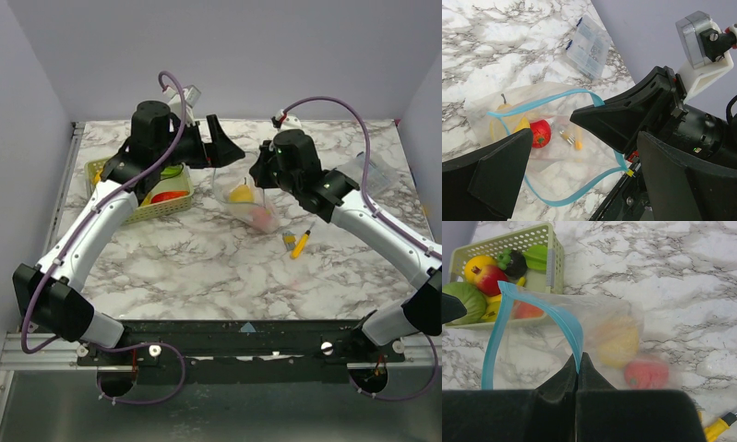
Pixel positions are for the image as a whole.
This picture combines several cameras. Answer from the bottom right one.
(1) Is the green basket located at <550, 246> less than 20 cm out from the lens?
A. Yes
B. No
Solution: B
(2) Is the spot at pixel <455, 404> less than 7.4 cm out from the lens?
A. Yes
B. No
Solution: A
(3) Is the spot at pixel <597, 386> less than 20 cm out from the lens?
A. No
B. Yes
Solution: B
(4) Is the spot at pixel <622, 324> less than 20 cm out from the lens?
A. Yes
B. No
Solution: B
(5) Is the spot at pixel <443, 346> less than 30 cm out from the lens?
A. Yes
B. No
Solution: B
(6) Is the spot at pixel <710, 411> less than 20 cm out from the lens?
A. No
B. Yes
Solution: A
